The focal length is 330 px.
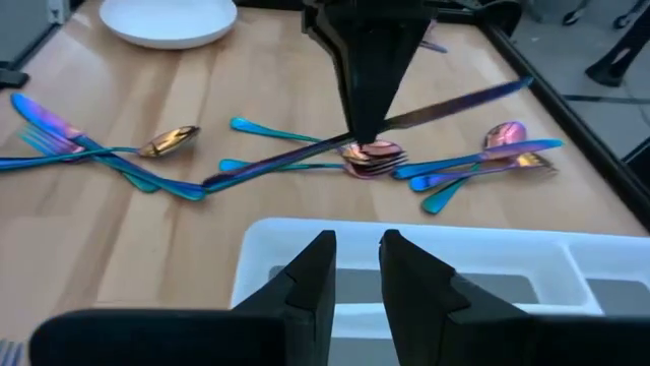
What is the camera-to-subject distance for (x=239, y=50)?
0.50 meters

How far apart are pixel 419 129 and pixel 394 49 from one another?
256 millimetres

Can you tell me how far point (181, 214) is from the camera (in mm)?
302

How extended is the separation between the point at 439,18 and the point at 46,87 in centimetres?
65.0

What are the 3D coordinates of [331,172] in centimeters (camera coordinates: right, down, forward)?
(0.5, -1.3, 35.7)

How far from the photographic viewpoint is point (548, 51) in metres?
2.61

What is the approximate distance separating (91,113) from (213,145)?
0.491ft

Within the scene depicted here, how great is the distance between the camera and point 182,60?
1.519 ft

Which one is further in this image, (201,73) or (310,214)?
(201,73)

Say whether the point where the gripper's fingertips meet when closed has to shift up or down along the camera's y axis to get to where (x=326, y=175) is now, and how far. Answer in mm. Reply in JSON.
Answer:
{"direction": "up", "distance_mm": 29}

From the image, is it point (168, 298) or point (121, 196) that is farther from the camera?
point (121, 196)

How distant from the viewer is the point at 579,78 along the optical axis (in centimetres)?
237.3

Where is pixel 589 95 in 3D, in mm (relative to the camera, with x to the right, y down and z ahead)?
(1802, -614, 2237)

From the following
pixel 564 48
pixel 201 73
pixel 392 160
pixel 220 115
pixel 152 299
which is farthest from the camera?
pixel 564 48

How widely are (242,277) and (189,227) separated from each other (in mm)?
102

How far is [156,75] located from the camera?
43.3 cm

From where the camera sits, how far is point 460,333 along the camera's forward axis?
55 mm

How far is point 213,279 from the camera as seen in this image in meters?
0.27

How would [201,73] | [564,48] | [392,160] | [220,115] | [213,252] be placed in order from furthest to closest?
[564,48], [201,73], [220,115], [392,160], [213,252]

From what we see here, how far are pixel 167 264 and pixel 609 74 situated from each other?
123.60 inches

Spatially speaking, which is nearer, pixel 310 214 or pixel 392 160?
pixel 310 214

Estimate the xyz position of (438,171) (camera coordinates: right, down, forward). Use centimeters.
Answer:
(12.5, -1.5, 36.9)

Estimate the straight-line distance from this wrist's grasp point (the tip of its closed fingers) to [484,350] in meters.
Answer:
0.06

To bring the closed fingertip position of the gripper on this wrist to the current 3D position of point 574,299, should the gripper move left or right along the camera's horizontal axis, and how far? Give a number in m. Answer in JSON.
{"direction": "right", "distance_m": 0.182}

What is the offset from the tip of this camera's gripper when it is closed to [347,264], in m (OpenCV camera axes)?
(0.007, 0.049, 0.170)

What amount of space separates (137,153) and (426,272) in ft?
1.14

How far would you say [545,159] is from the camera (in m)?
0.41
